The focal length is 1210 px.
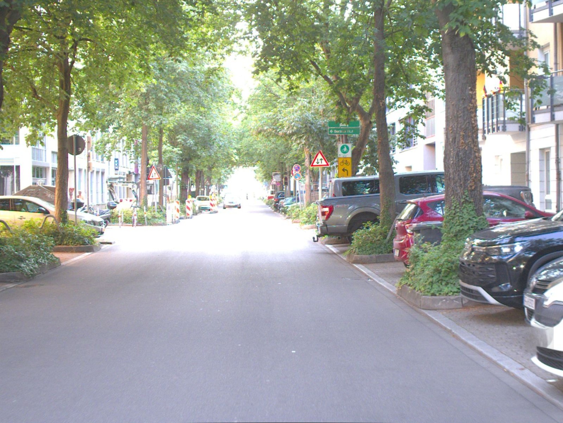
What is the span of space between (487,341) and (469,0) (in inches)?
223

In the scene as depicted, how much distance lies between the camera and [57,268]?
25469 millimetres

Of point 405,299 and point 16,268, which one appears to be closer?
point 405,299

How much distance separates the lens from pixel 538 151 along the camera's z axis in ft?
125

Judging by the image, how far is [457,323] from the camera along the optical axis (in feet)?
46.9

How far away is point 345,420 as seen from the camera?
27.1ft

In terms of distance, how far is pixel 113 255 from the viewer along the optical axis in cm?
3076

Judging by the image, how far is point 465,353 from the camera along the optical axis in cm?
1194

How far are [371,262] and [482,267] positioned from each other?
11961 millimetres

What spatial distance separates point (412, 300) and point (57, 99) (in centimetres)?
1957

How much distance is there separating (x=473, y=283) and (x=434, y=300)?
1384mm

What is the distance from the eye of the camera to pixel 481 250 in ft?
46.2

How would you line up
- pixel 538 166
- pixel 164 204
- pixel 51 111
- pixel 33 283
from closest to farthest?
pixel 33 283 < pixel 51 111 < pixel 538 166 < pixel 164 204

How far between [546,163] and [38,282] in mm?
19776

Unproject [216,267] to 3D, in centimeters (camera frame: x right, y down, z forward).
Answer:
(-135, 116, 2524)

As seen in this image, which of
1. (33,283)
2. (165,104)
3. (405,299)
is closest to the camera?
(405,299)

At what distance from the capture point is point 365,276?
22803 mm

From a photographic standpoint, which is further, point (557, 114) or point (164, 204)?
point (164, 204)

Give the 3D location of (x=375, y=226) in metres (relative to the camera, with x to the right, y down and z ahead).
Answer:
(2.21, 0.35, 28.24)

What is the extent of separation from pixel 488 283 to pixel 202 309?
4165mm

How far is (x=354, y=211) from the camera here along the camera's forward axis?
31565 mm

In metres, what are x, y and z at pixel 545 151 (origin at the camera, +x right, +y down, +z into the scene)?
(8.23, -1.86, 37.52)

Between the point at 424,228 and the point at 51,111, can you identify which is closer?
the point at 424,228
